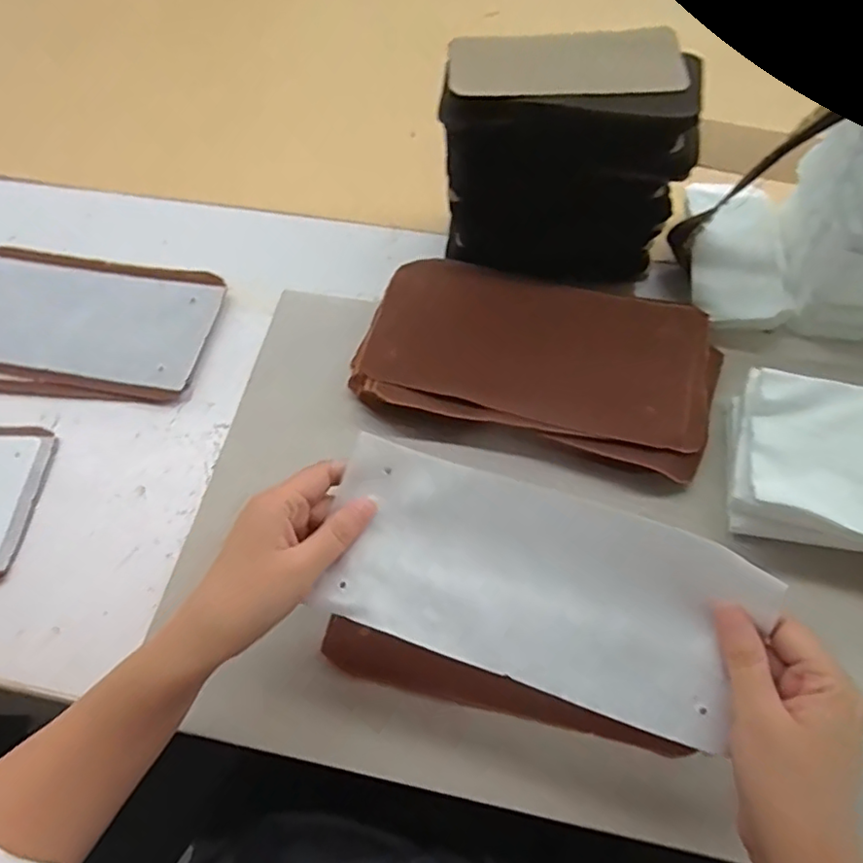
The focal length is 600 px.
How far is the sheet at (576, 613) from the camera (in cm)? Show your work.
Edge pixels: (348, 461), (771, 628)
Actual size ~ 25.7 cm
Size in the image = sqrt((771 - 348)**2 + (628 - 461)**2) = 455 px
Distance = focal length * actual size / size in the image = 600 * 25.7 / 455 = 33.9 cm
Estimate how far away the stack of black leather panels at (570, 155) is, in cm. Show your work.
Edge pixels: (438, 119), (700, 119)
Actual size ~ 21.6 cm
Size in the image = 700 - 438 = 262 px
Distance = focal length * actual size / size in the image = 600 * 21.6 / 262 = 49.5 cm
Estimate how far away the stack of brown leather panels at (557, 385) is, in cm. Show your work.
Edge pixels: (375, 314), (712, 402)
Actual size ~ 28.6 cm
Size in the image = sqrt((712 - 375)**2 + (402 - 314)**2) = 348 px
Distance = focal length * actual size / size in the image = 600 * 28.6 / 348 = 49.3 cm
